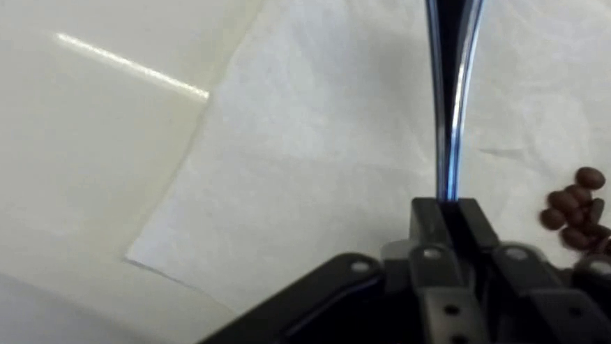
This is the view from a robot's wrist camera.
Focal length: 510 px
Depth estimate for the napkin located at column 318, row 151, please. Roughly 0.206 m.
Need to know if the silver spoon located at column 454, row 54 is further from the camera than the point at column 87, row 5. No.
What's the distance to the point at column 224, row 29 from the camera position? That's 0.206 m.
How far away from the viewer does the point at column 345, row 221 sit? 0.207 m or so.
